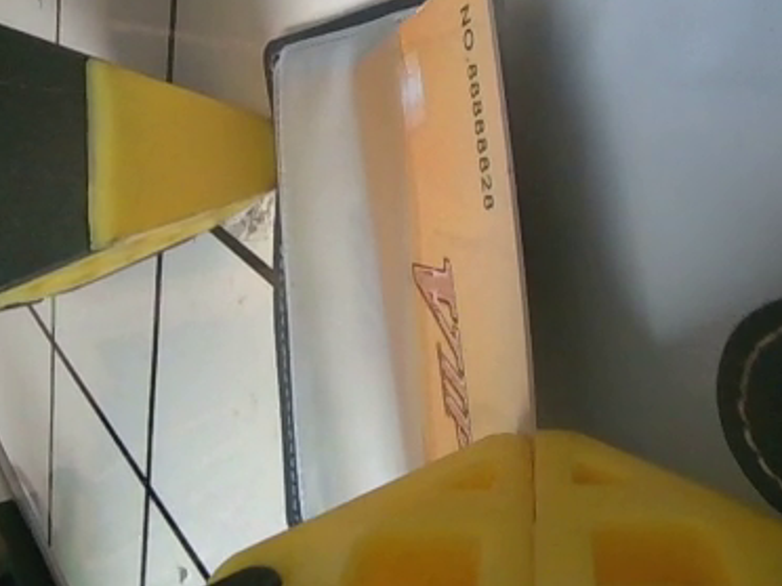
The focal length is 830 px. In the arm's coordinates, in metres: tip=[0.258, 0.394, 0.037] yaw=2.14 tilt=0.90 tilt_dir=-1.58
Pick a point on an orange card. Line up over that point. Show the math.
Orange card: at (465, 227)
Going straight down, the gripper lands at: (613, 450)
Gap right in the image ≈ -0.011 m
Gap up in the image ≈ 0.027 m
Image right, in the arm's axes = (cos(yaw), sin(yaw)) = (cos(2.14), sin(2.14)) = (-0.539, 0.842)
Image up, in the arm's axes = (-sin(yaw), cos(yaw)) = (-0.842, -0.539)
Move = gap right × image right + gap up × image up = -0.011 × (-0.539, 0.842) + 0.027 × (-0.842, -0.539) = (-0.017, -0.024) m
Goal = tip + move = (0.258, 0.394) + (-0.017, -0.024) = (0.241, 0.370) m
Distance to move = √((-0.017)² + (-0.024)²) = 0.029 m
Lined up before the move (within 0.02 m)? 0.029 ≥ 0.02, so no
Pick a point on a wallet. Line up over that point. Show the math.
Wallet: at (747, 85)
Going straight down, the gripper lands at: (613, 450)
Gap right in the image ≈ 0.025 m
Gap up in the image ≈ 0.042 m
Image right, in the arm's axes = (cos(yaw), sin(yaw)) = (cos(2.14), sin(2.14)) = (-0.539, 0.842)
Image up, in the arm's axes = (-sin(yaw), cos(yaw)) = (-0.842, -0.539)
Move = gap right × image right + gap up × image up = 0.025 × (-0.539, 0.842) + 0.042 × (-0.842, -0.539) = (-0.049, -0.002) m
Goal = tip + move = (0.258, 0.394) + (-0.049, -0.002) = (0.209, 0.392) m
Distance to move = √((-0.049)² + (-0.002)²) = 0.049 m
Lined up before the move (within 0.02 m)? 0.049 ≥ 0.02, so no
